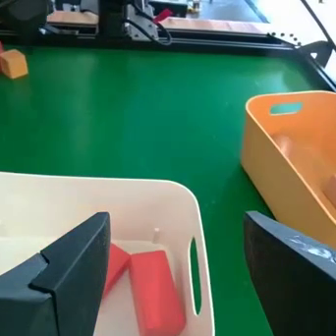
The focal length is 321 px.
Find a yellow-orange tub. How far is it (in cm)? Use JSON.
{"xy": [313, 168], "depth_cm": 39.1}
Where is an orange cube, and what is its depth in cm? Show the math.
Location: (14, 65)
Edges: (10, 50), (15, 77)
Span in pixels = √((15 − 10)² + (77 − 50)²) = 27 px
True span ≈ 4.1 cm
Distance = focal length × true span / span in pixels = 321 × 4.1 / 27 = 48.7 cm
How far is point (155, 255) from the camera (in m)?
0.26
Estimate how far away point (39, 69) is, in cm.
51.1
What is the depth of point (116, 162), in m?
0.38
